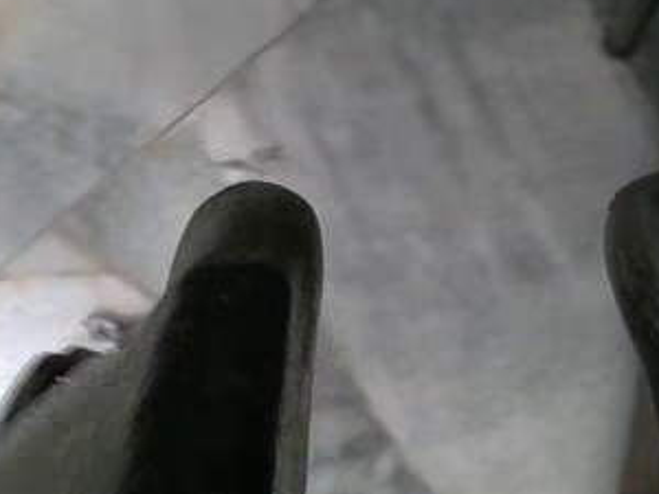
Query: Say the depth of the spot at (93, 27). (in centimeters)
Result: approx. 62.3 centimeters
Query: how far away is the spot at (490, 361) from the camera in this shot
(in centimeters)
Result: approx. 65.8 centimeters
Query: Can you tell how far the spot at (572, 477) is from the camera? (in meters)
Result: approx. 0.665 meters
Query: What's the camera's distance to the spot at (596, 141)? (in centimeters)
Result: approx. 65.0 centimeters
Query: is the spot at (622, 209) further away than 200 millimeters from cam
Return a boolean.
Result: false
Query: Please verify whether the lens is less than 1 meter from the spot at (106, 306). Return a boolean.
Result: true
